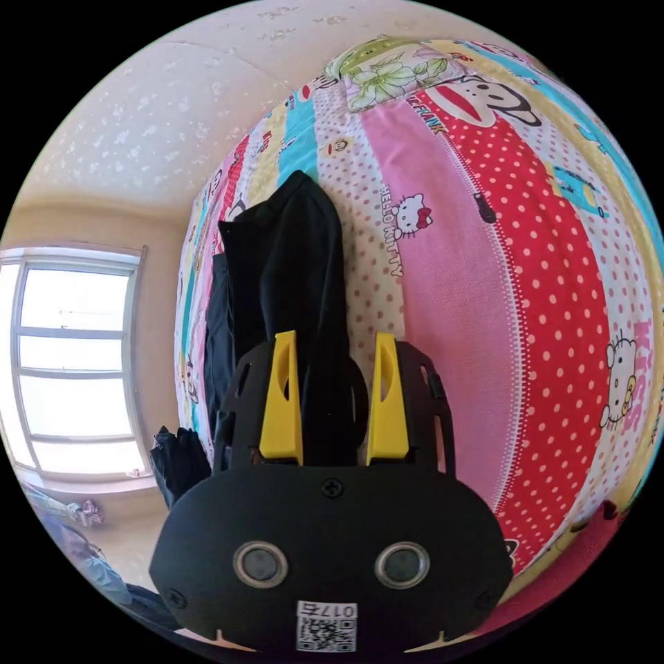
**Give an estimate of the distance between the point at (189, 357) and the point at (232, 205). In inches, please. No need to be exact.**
20 in

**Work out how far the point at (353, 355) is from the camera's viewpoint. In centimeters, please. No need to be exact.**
20 cm

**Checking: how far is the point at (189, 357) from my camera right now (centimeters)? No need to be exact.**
58 cm

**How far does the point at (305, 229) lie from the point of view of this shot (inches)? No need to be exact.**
9 in

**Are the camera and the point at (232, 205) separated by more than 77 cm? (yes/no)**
no

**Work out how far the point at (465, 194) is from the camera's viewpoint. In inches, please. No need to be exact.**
5 in

